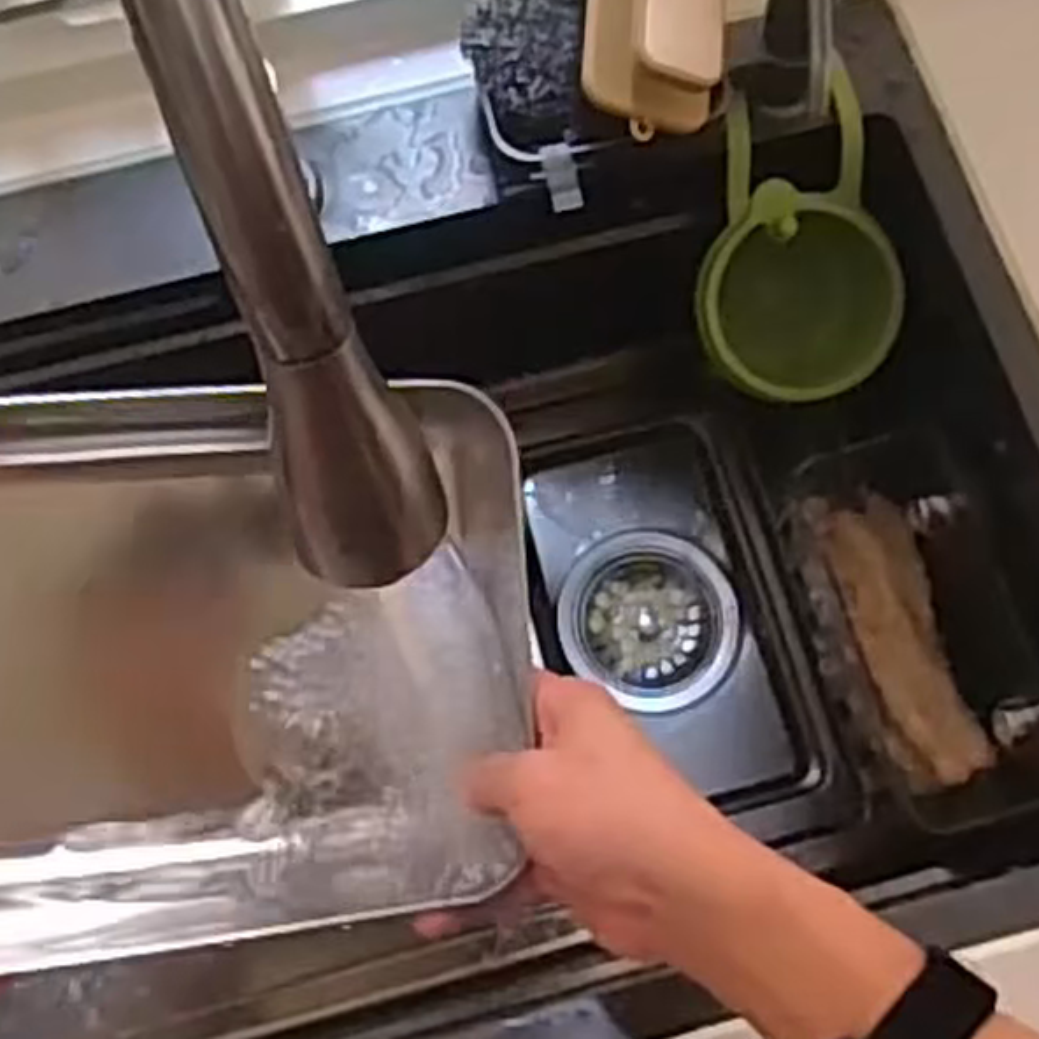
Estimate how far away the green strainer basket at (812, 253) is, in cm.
70.2
